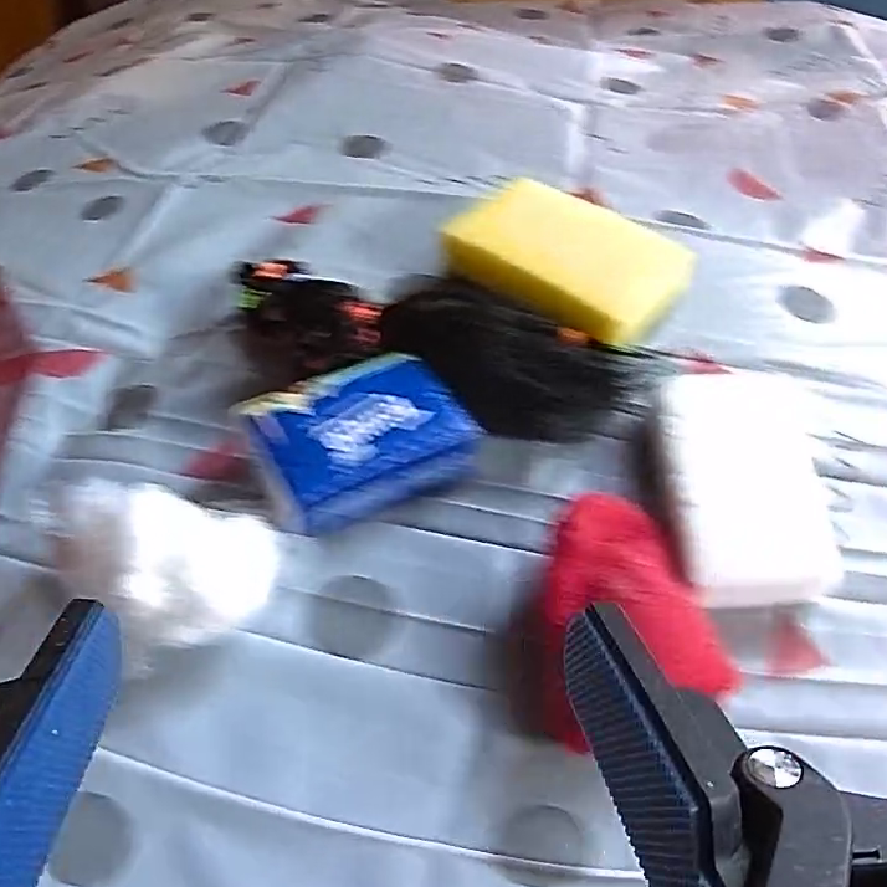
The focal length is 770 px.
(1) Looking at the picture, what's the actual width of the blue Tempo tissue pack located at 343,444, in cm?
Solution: The blue Tempo tissue pack located at 343,444: about 7.6 cm.
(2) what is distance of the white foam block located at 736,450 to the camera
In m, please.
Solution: Close to 0.257 m.
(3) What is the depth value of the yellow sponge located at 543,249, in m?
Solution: It's 0.334 m away.
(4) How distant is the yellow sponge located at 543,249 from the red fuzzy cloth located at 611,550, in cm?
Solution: My estimate is 15.6 cm.
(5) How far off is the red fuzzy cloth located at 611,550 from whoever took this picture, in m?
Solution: I'd estimate 0.232 m.
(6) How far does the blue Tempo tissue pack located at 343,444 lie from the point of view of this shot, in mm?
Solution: 266 mm or so.
